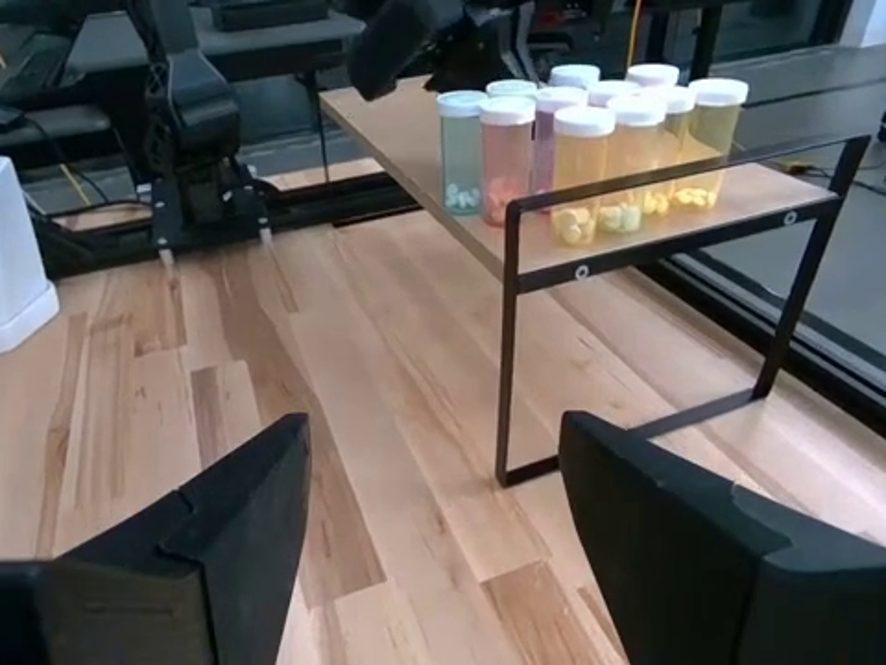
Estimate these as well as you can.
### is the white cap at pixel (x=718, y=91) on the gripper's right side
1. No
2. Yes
2

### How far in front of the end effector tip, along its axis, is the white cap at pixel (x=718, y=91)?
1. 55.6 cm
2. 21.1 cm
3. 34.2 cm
2

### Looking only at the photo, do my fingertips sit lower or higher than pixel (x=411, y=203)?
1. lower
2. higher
1

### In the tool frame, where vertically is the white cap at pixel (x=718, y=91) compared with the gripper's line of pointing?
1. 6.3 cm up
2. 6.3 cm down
1

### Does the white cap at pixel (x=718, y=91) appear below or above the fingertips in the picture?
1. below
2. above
2

